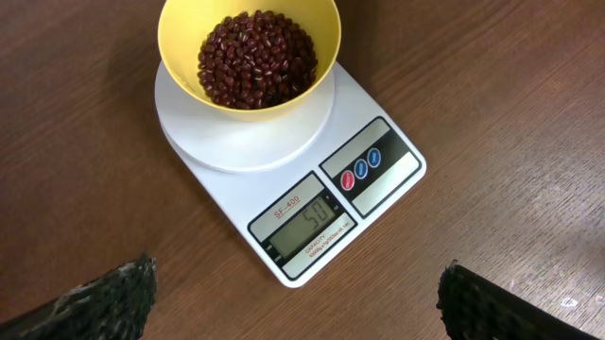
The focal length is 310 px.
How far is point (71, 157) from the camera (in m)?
0.27
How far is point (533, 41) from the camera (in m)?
0.30
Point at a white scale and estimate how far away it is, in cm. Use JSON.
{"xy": [305, 173], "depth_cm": 24.2}
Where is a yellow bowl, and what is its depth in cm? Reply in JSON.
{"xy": [190, 18], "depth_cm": 21.9}
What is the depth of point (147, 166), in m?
0.27
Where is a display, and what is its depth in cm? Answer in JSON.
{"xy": [305, 226], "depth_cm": 23.8}
